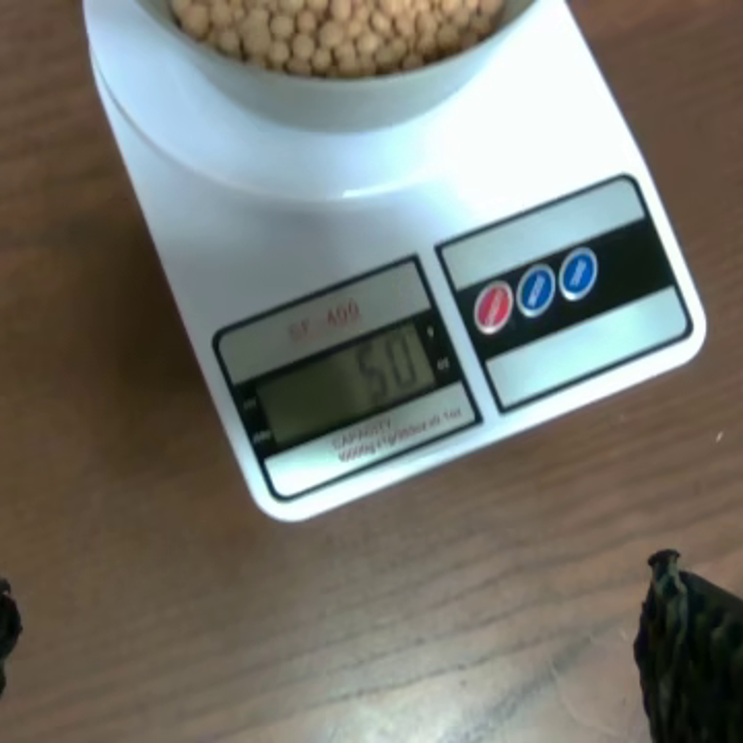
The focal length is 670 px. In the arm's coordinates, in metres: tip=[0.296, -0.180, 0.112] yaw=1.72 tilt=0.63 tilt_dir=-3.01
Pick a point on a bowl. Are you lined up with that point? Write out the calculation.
Bowl: pixel (318, 104)
Where the gripper would land, going straight down: (323, 546)
Gap right in the image ≈ -0.002 m
Gap up in the image ≈ 0.114 m
Image right, in the arm's axes = (cos(yaw), sin(yaw)) = (cos(1.72), sin(1.72)) = (-0.149, 0.989)
Image up, in the arm's axes = (-sin(yaw), cos(yaw)) = (-0.989, -0.149)
Move = gap right · image right + gap up · image up = -0.002 · (-0.149, 0.989) + 0.114 · (-0.989, -0.149) = (-0.112, -0.019) m
New position = tip + move = (0.296, -0.180) + (-0.112, -0.019) = (0.184, -0.199) m
Length of the move = √((-0.112)² + (-0.019)²) = 0.114 m
Lined up (within 0.02 m)? 0.114 ≥ 0.02, so no
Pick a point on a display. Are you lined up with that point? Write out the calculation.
Display: pixel (374, 372)
Where the gripper would land, going straight down: (323, 546)
Gap right in the image ≈ 0.015 m
Gap up in the image ≈ 0.053 m
Image right, in the arm's axes = (cos(yaw), sin(yaw)) = (cos(1.72), sin(1.72)) = (-0.149, 0.989)
Image up, in the arm's axes = (-sin(yaw), cos(yaw)) = (-0.989, -0.149)
Move = gap right · image right + gap up · image up = 0.015 · (-0.149, 0.989) + 0.053 · (-0.989, -0.149) = (-0.055, 0.007) m
New position = tip + move = (0.296, -0.180) + (-0.055, 0.007) = (0.241, -0.173) m
Length of the move = √((-0.055)² + 0.007²) = 0.055 m
Lined up (within 0.02 m)? 0.055 ≥ 0.02, so no
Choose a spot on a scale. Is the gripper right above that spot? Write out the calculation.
Scale: pixel (430, 277)
Where the gripper would land, going straight down: (323, 546)
Gap right in the image ≈ 0.032 m
Gap up in the image ≈ 0.082 m
Image right, in the arm's axes = (cos(yaw), sin(yaw)) = (cos(1.72), sin(1.72)) = (-0.149, 0.989)
Image up, in the arm's axes = (-sin(yaw), cos(yaw)) = (-0.989, -0.149)
Move = gap right · image right + gap up · image up = 0.032 · (-0.149, 0.989) + 0.082 · (-0.989, -0.149) = (-0.086, 0.019) m
New position = tip + move = (0.296, -0.180) + (-0.086, 0.019) = (0.210, -0.161) m
Length of the move = √((-0.086)² + 0.019²) = 0.088 m
Lined up (within 0.02 m)? 0.088 ≥ 0.02, so no
